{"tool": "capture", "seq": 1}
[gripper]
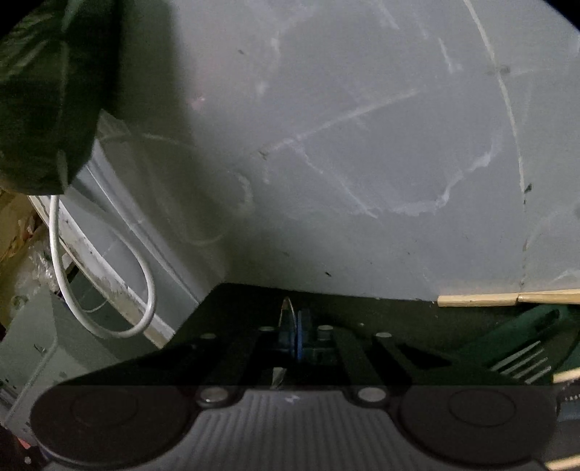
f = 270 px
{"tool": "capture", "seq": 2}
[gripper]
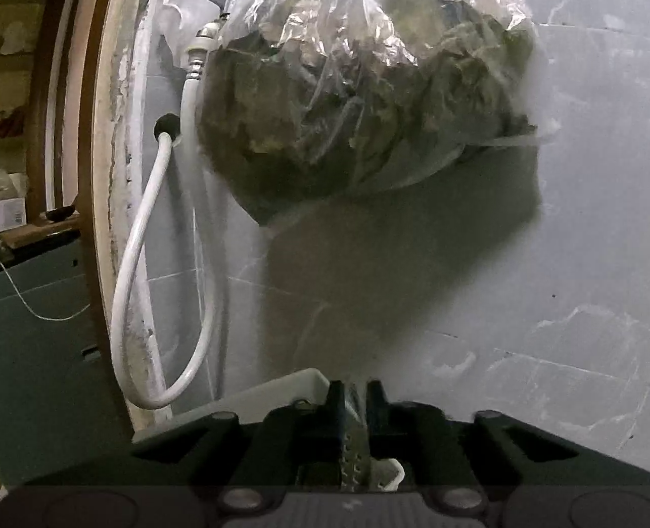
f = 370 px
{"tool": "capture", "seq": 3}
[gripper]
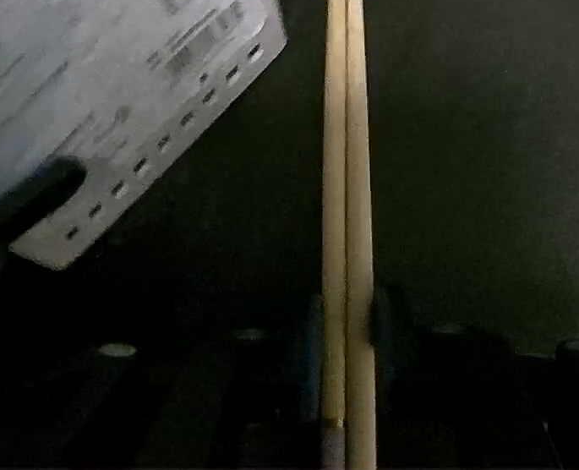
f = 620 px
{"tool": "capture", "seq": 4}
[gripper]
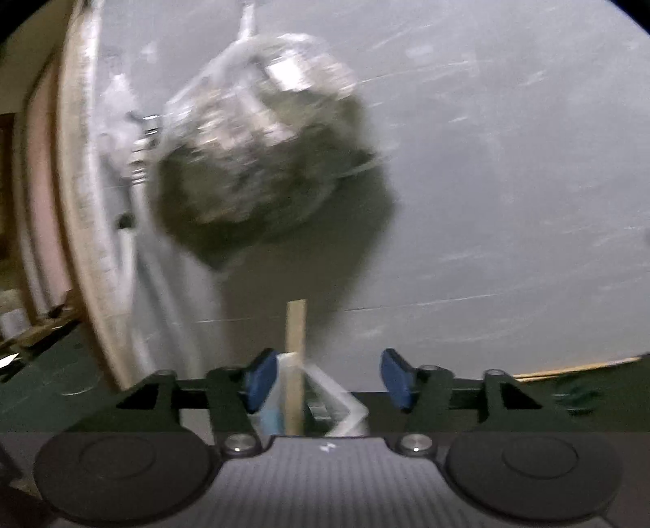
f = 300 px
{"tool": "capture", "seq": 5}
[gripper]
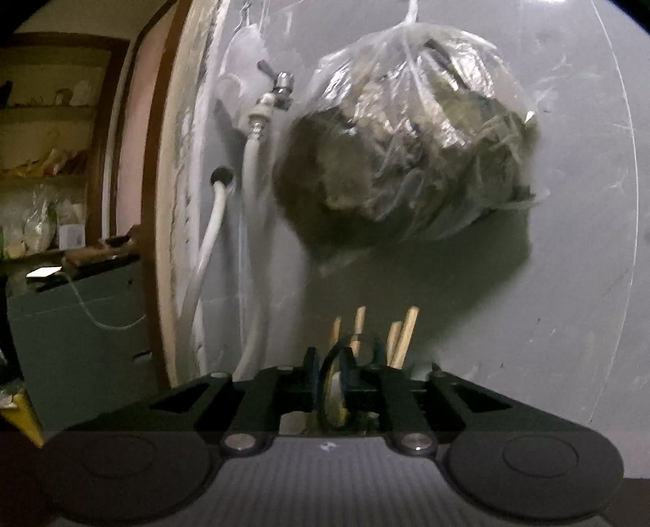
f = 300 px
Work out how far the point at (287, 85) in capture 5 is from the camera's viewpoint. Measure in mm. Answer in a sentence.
The distance between the camera and the point at (287, 85) in capture 5 comes out to 372 mm.
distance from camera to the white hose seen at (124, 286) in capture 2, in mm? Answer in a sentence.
Measured from the camera, the white hose seen at (124, 286) in capture 2 is 370 mm away.
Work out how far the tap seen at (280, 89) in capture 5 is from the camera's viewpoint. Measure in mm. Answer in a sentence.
From where the picture was taken, the tap seen at (280, 89) in capture 5 is about 373 mm away.
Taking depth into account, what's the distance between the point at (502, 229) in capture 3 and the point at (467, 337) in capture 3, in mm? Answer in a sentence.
The distance separating the point at (502, 229) in capture 3 and the point at (467, 337) in capture 3 is roughly 92 mm.
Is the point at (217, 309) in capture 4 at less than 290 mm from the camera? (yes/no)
no
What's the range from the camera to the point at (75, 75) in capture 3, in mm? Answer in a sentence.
The range from the camera to the point at (75, 75) in capture 3 is 141 mm.
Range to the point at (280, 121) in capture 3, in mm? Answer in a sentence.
Looking through the camera, the point at (280, 121) in capture 3 is about 199 mm away.
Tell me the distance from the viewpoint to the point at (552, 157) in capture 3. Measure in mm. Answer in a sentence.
The point at (552, 157) in capture 3 sits 181 mm from the camera.
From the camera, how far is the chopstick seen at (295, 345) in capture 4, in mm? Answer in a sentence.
The chopstick seen at (295, 345) in capture 4 appears at a camera distance of 240 mm.
